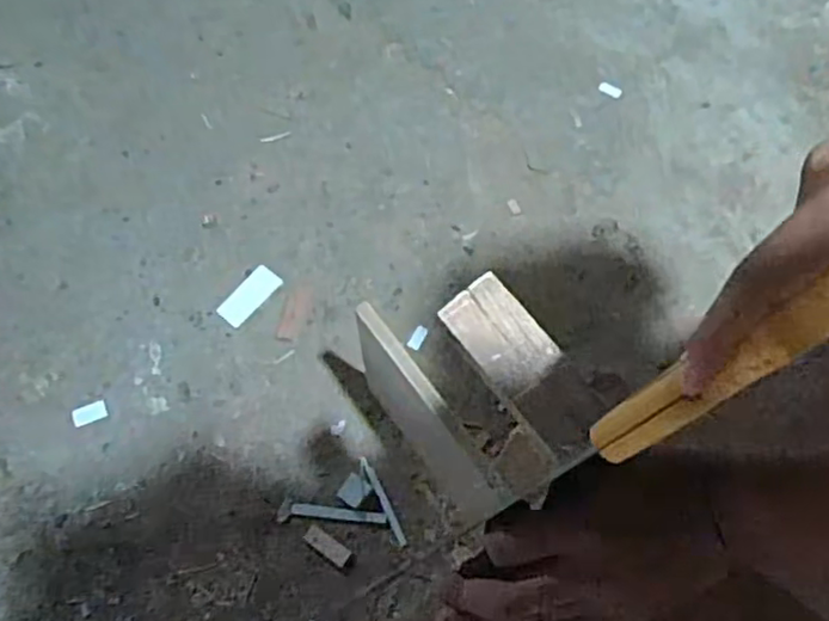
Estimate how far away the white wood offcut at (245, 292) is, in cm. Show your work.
Endpoints: (273, 272), (225, 320)
Real size: about 11.4 cm
Size in the image = sqrt((273 - 225)^2 + (320 - 272)^2) = 68 px
Focal length: about 770 px
Distance from the camera = focal length * real size / size in the image = 770 * 11.4 / 68 = 129.1 cm
